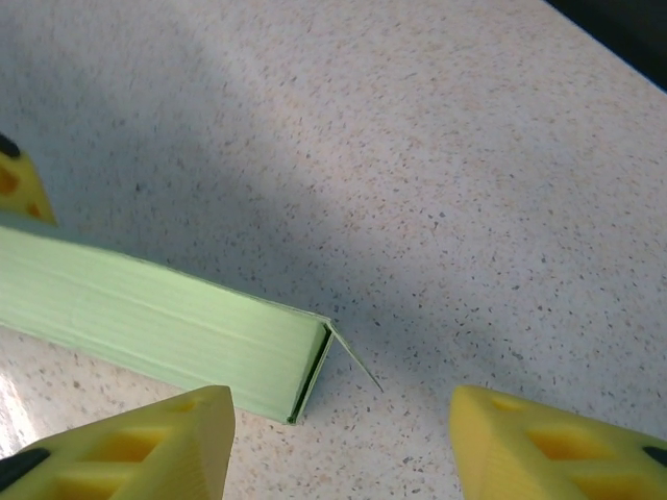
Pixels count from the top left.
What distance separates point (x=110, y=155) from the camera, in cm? 30.4 centimetres.
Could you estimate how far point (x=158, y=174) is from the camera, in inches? 11.8 inches.
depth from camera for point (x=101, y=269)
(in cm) 15.1 centimetres.
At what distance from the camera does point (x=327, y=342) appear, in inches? 6.4 inches.
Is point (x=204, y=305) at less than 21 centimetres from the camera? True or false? True.
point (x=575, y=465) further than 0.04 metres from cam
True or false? True.
